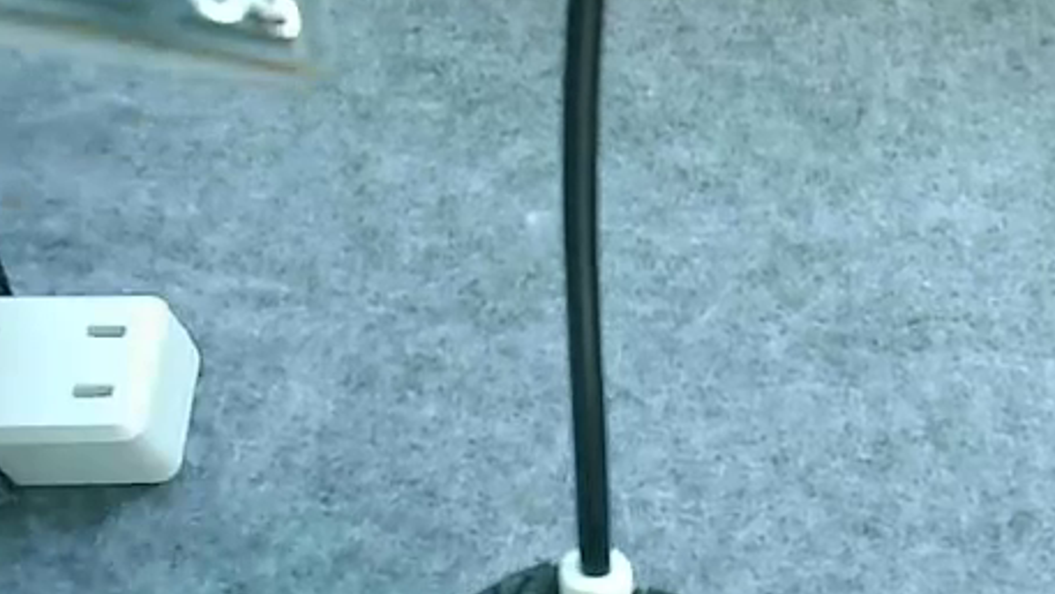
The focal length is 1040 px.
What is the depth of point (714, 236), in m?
0.221
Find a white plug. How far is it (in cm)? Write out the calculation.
Position in the image: (65, 389)
Opposite edges: (54, 299), (54, 484)
Apparent size = 484 - 299 = 185 px
Physical size ~ 3.2 cm
Depth = focal length * physical size / apparent size = 1040 * 3.2 / 185 = 18.0 cm
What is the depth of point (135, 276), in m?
0.202
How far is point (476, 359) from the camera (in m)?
0.202
